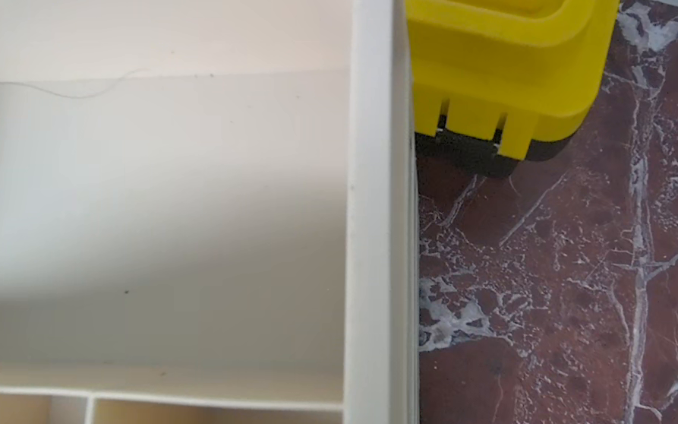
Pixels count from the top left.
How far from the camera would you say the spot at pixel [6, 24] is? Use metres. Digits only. 0.15
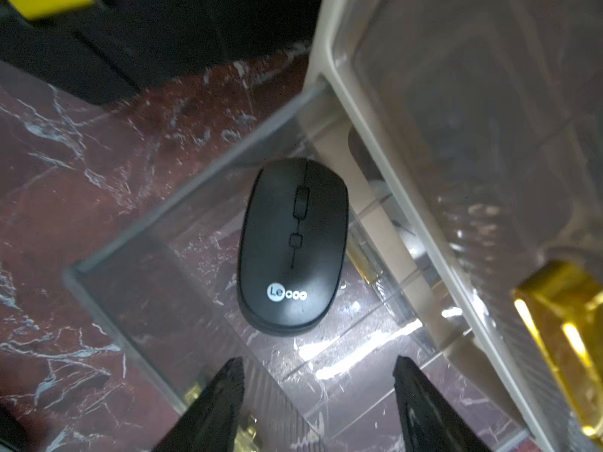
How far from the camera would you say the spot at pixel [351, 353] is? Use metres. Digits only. 0.26
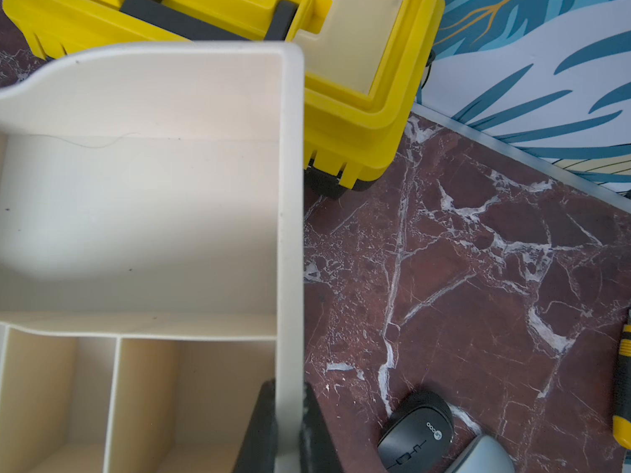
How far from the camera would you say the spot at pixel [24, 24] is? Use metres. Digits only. 0.21
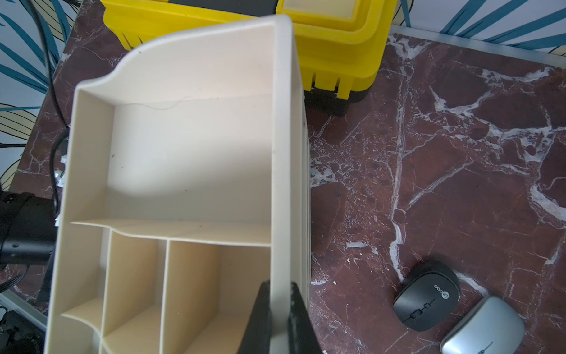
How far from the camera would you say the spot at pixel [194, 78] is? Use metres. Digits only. 0.13
